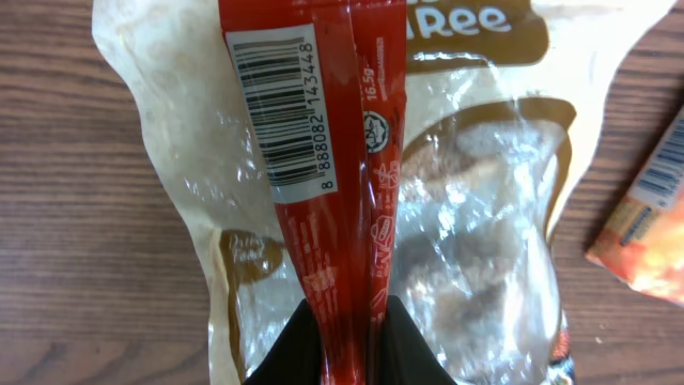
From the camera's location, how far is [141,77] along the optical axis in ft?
0.301

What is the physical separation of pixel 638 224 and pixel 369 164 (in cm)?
10.0

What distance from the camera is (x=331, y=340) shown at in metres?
0.077

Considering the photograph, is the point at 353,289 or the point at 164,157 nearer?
the point at 353,289

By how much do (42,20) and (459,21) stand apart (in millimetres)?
119

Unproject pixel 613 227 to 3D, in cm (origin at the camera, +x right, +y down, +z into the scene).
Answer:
(9.4, 1.2, 11.9)

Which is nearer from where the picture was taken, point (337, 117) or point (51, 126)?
point (337, 117)

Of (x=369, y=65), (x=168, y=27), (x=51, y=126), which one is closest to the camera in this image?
(x=369, y=65)

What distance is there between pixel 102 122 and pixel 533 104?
12.8 centimetres

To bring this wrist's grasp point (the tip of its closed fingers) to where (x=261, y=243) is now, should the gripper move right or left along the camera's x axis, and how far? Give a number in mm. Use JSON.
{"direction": "left", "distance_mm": 25}

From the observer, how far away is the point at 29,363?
0.145m

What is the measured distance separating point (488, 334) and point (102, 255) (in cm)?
13.9

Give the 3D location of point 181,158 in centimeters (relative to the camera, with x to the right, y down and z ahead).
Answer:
(-4.6, -1.0, 9.9)

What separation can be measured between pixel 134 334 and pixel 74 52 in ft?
0.349

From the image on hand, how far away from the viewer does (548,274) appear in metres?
0.115

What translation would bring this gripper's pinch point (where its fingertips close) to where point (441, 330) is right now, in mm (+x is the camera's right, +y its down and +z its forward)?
(34, 12, 19)

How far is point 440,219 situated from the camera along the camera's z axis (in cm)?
10.2

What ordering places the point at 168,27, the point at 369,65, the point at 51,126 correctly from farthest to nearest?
the point at 51,126, the point at 168,27, the point at 369,65

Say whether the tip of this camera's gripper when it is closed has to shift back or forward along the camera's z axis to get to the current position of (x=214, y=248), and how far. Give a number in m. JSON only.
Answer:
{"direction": "forward", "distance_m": 0.018}

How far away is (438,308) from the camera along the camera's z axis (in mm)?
113

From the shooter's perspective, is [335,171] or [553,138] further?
[553,138]

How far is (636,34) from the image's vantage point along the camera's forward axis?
0.321ft

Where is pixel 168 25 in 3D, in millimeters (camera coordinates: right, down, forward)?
(-43, -42, 85)

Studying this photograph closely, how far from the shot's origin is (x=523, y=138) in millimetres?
89

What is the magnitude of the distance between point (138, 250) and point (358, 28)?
114 millimetres

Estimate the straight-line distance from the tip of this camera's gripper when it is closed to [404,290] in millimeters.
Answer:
27

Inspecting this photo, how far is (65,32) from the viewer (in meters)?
0.103
